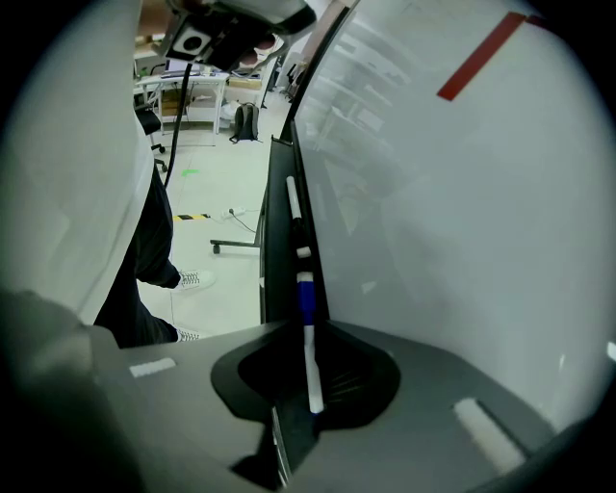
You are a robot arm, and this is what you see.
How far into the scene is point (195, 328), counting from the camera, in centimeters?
approximately 60.9 cm
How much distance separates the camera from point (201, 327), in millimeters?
approximately 626 mm
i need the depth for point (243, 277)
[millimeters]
approximately 844 mm
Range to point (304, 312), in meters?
approximately 0.113 m
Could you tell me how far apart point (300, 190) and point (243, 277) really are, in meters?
approximately 0.831 m
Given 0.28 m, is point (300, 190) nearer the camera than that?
yes
